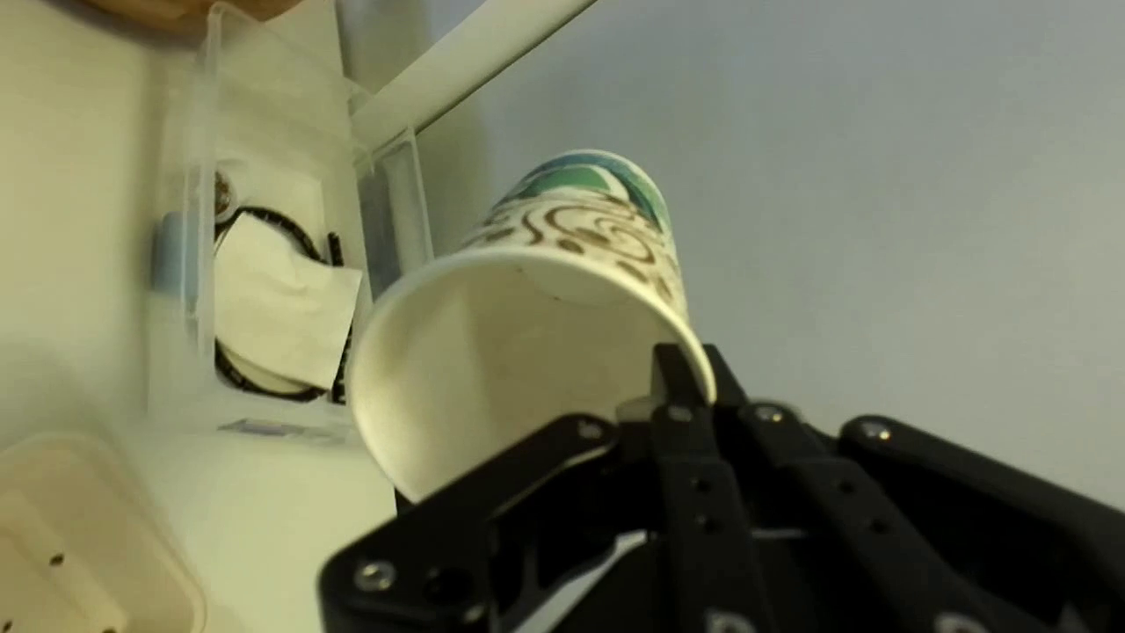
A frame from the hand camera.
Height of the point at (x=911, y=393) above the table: 41.3 cm
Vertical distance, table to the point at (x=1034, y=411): 47.2 cm
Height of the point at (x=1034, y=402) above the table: 47.4 cm
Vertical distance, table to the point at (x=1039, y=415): 47.3 cm
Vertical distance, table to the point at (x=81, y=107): 0.0 cm
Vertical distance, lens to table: 44.3 cm
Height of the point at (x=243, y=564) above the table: 0.0 cm
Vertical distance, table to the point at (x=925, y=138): 49.1 cm
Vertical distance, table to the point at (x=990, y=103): 53.5 cm
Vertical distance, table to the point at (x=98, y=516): 4.1 cm
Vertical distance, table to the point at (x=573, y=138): 22.4 cm
